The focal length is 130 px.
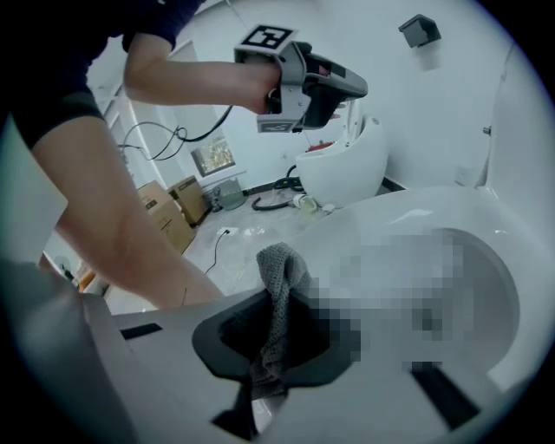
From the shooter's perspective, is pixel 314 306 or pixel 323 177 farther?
pixel 323 177

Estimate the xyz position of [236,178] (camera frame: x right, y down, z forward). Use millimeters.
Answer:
(-584, -592, 1622)

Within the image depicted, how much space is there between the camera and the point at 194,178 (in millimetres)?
1554

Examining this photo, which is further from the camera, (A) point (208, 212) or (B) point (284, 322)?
(A) point (208, 212)

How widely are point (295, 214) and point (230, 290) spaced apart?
2.390ft

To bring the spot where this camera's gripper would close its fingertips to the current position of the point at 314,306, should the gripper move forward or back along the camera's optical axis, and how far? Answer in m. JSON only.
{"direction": "back", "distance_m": 0.036}

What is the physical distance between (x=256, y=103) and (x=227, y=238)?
1.065m

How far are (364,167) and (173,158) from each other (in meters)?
2.618

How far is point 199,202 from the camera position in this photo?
159.0cm

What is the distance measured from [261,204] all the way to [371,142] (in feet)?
3.788

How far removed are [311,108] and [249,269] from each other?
762 millimetres

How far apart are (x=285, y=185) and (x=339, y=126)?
3.147 feet

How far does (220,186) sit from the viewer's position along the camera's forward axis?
1.471 m

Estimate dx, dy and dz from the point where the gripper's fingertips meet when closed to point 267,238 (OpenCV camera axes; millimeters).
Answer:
(-88, 52, 820)

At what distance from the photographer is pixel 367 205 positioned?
7.51 inches

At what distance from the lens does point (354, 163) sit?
73.3 centimetres

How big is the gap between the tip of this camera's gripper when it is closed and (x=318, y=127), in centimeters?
23.6

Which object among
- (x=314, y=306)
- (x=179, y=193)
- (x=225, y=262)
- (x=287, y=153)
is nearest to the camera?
(x=314, y=306)

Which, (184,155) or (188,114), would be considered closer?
(188,114)

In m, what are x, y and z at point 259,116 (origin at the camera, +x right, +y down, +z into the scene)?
(-0.025, -0.128, 0.131)

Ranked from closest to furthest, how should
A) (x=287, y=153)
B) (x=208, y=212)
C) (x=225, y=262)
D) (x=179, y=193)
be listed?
(x=225, y=262) < (x=179, y=193) < (x=287, y=153) < (x=208, y=212)

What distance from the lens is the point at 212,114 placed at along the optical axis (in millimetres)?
1313

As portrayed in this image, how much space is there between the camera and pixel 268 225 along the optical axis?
1052mm

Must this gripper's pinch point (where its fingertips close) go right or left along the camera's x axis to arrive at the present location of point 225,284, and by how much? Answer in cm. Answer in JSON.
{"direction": "left", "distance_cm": 30.9}

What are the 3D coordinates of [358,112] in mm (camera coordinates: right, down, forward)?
(459, -657, 570)

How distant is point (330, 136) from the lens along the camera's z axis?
1325 millimetres

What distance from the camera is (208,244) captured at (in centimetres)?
107.6
